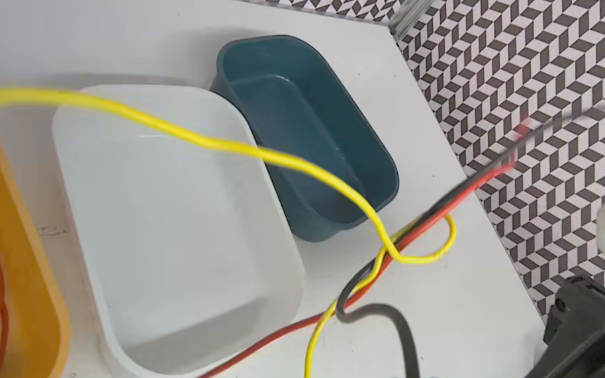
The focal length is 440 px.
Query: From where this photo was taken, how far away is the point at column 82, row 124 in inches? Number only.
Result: 18.8
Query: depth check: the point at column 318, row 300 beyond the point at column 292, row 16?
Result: No.
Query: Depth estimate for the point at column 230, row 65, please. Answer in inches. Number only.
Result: 23.6
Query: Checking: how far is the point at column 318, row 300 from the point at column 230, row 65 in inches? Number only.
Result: 11.8
